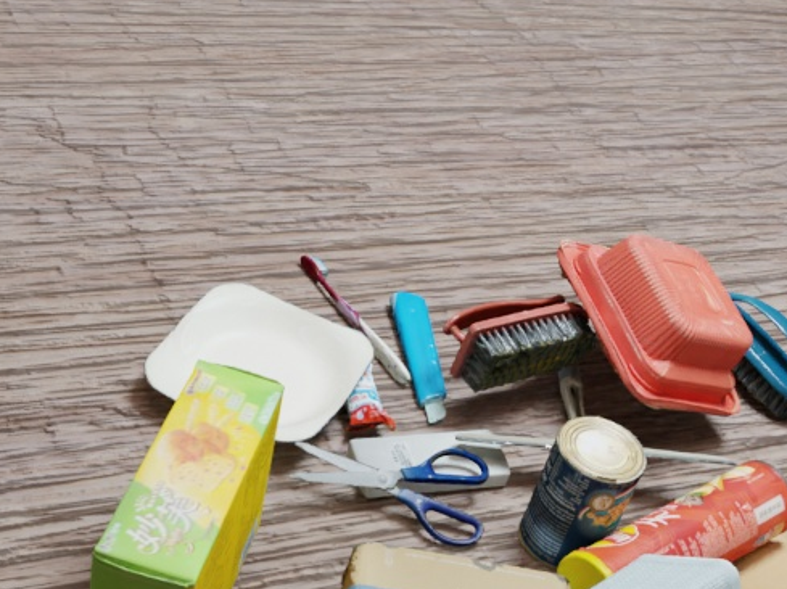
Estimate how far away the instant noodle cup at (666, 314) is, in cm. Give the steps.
Edges: (628, 235), (725, 415)
Real span across the line of sight ≈ 18.5 cm
Span in the image = √((725 − 628)² + (415 − 235)²) = 204 px
Focal length ≈ 1480 px
Depth = focal length × real span ÷ span in the image = 1480 × 18.5 ÷ 204 = 134.2 cm
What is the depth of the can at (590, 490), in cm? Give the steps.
Edges: (616, 422), (545, 563)
Real span across the line of sight ≈ 12.8 cm
Span in the image = √((616 − 545)² + (563 − 422)²) = 158 px
Depth = focal length × real span ÷ span in the image = 1480 × 12.8 ÷ 158 = 119.9 cm
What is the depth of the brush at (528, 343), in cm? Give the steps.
Edges: (449, 370), (595, 335)
Real span across the line of sight ≈ 13.3 cm
Span in the image = √((595 − 449)² + (370 − 335)²) = 150 px
Depth = focal length × real span ÷ span in the image = 1480 × 13.3 ÷ 150 = 131.2 cm
